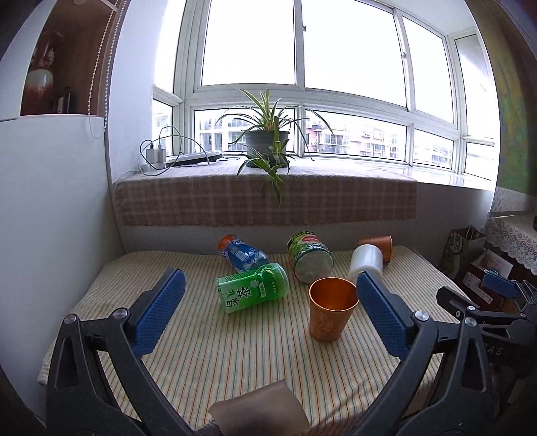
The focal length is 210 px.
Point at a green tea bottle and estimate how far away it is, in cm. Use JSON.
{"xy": [253, 291], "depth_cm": 32.5}
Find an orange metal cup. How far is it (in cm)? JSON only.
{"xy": [331, 313], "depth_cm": 23.5}
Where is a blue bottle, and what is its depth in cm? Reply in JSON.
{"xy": [242, 256], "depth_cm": 40.6}
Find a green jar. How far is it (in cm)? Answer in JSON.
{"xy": [309, 256], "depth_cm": 38.9}
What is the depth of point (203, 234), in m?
0.550
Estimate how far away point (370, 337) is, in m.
0.262
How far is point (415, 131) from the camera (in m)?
1.271
